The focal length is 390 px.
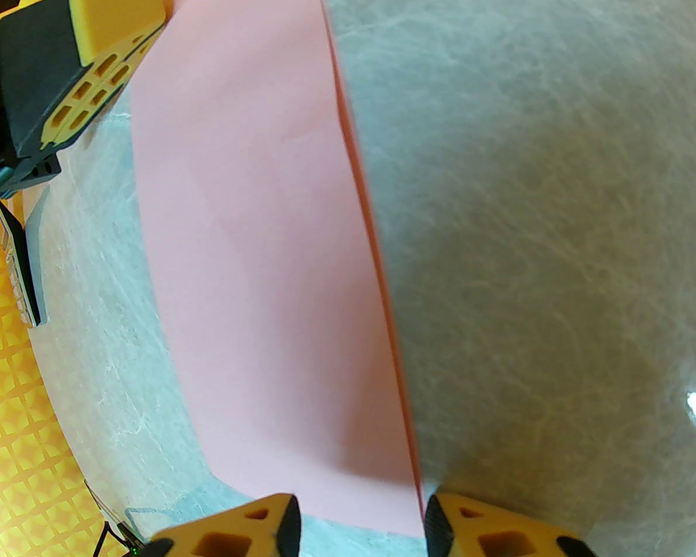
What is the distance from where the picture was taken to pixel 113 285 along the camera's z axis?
0.165 metres

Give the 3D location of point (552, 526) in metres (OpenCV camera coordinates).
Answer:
(0.045, 0.054, 0.063)

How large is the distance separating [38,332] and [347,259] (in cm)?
53.3

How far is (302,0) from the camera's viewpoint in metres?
0.076

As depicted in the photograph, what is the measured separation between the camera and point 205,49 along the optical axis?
98 millimetres

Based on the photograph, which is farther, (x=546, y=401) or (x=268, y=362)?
(x=268, y=362)

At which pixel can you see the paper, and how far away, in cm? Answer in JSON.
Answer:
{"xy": [257, 246], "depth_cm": 9.9}

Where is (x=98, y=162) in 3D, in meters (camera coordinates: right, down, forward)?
(-0.125, -0.060, 0.156)

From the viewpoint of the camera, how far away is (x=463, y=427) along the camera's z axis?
0.076 metres

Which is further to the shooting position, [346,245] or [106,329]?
[106,329]

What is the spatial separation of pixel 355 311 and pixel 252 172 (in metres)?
0.044

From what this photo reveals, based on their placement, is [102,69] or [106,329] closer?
[102,69]

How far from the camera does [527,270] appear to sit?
6.3 cm

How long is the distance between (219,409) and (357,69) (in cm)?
11.7

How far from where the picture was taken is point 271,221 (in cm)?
9.4

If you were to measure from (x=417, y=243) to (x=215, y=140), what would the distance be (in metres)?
0.067

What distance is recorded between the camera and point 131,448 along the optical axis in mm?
221

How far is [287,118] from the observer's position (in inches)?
3.37
